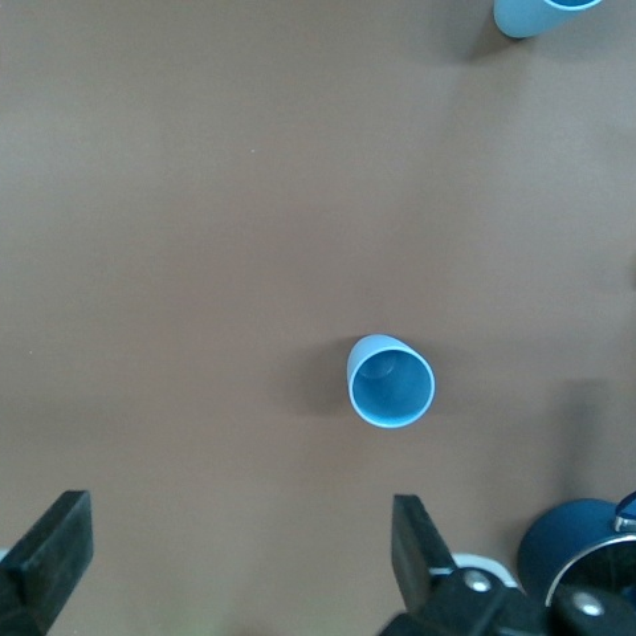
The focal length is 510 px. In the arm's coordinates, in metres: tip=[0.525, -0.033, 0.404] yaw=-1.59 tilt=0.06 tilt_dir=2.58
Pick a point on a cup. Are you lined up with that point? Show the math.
Cup: pixel (390, 378)
Where the gripper would land: (278, 311)
Error right in the picture ≈ 0.121 m
Error up in the picture ≈ -0.075 m
Picture right, in the arm's axes = (cos(yaw), sin(yaw)) = (cos(-1.59), sin(-1.59)) = (-0.019, -1.000)
Picture up, in the arm's axes = (-sin(yaw), cos(yaw)) = (1.000, -0.019)
Move = error right × picture right + error up × picture up = 0.121 × (-0.019, -1.000) + (-0.075) × (1.000, -0.019) = (-0.077, -0.120) m
Target = tip + move = (0.525, -0.033) + (-0.077, -0.120) = (0.448, -0.153) m
Length of the move = √((-0.077)² + (-0.120)²) = 0.143 m
Lined up (within 0.02 m)? 0.143 ≥ 0.02, so no
